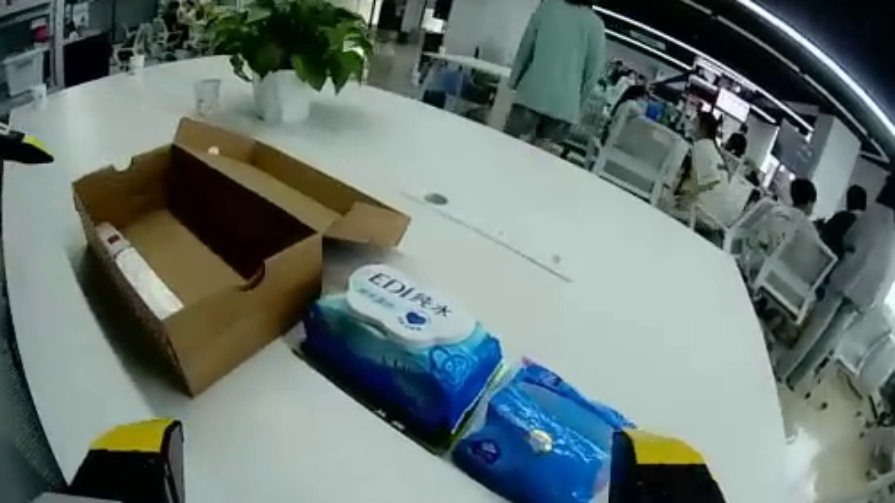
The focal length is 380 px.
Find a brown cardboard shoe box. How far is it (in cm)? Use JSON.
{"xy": [230, 217], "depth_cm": 37.8}
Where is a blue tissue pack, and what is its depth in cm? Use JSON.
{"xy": [392, 340], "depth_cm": 26.4}
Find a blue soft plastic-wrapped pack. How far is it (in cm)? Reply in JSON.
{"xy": [540, 452], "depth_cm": 21.8}
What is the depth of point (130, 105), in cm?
81.9
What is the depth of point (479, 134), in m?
0.999
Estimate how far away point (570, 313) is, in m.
0.425
